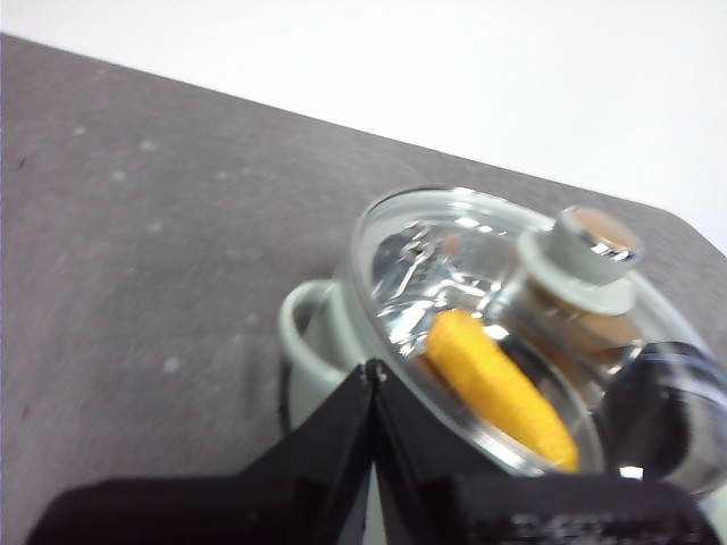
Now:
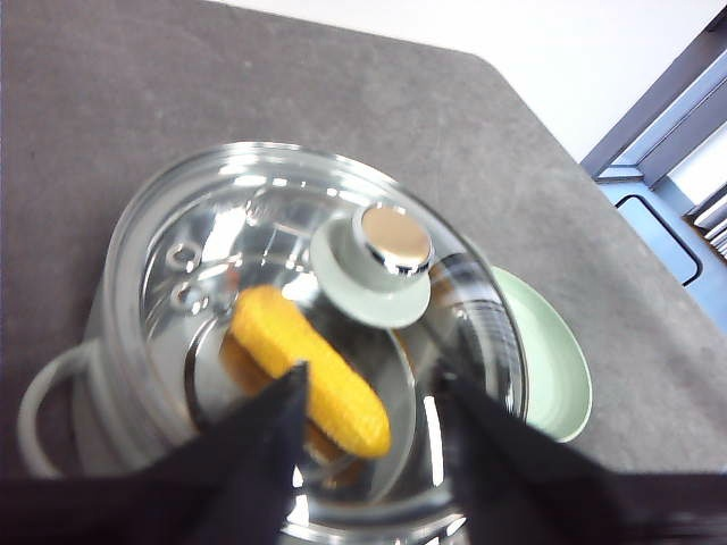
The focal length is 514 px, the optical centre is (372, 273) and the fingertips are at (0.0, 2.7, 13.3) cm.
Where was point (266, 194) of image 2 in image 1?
[472, 238]
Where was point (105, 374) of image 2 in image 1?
[343, 302]
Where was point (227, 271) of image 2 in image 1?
[428, 309]
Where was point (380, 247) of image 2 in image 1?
[591, 233]
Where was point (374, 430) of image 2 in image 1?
[561, 454]
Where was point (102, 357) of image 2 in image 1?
[343, 290]
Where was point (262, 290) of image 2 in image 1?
[457, 311]
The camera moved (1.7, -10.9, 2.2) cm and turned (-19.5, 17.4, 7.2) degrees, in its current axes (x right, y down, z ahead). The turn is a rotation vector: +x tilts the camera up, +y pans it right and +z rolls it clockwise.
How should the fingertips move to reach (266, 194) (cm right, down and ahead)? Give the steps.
In image 1: (472, 238)
Lens distortion: small
With the camera's turn undone = (472, 238) rotated by (19.5, -17.4, -7.2) degrees = (298, 48)
Disparity in y = 48 − 194 = -146 px
Pixels from centre = 48 − 273 = -225 px
Depth = (focal length × move down − pixels from centre × move ahead) ÷ disparity = (514 × (-10.9) − (-225) × 2.2) ÷ (-146) = (-5602.6 − (-495)) ÷ (-146) = -5107.6 ÷ (-146) = 35.0 cm
Right of the camera = (x − centre x) × depth ÷ focal length = (266 − 372) × 35.0 ÷ 514 = -7.2 cm
Down from the camera = (y − centre y) × depth ÷ focal length = (194 − 273) × 35.0 ÷ 514 = -5.4 cm
Offset = (right, down, depth) − fingertips = (-7.2, -5.4, 35.0) − (0.0, 2.7, 13.3) = (-7.2, -8.1, 21.7) cm
If I closed now, would that point be between the fingertips? no
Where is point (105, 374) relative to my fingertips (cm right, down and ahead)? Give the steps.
In image 1: (343, 302)
Lens distortion: small
With the camera's turn undone = (343, 302) rotated by (19.5, -17.4, -7.2) degrees = (165, 133)
Disparity in y = 133 − 374 = -241 px
Pixels from centre = 133 − 273 = -140 px
Depth = (focal length × move down − pixels from centre × move ahead) ÷ disparity = (514 × (-10.9) − (-140) × 2.2) ÷ (-241) = (-5602.6 − (-308)) ÷ (-241) = -5294.6 ÷ (-241) = 22.0 cm
Right of the camera = (x − centre x) × depth ÷ focal length = (105 − 372) × 22.0 ÷ 514 = -11.4 cm
Down from the camera = (y − centre y) × depth ÷ focal length = (374 − 273) × 22.0 ÷ 514 = 4.3 cm
Offset = (right, down, depth) − fingertips = (-11.4, 4.3, 22.0) − (0.0, 2.7, 13.3) = (-11.4, 1.6, 8.7) cm
If I closed now, would that point be between the fingertips? no
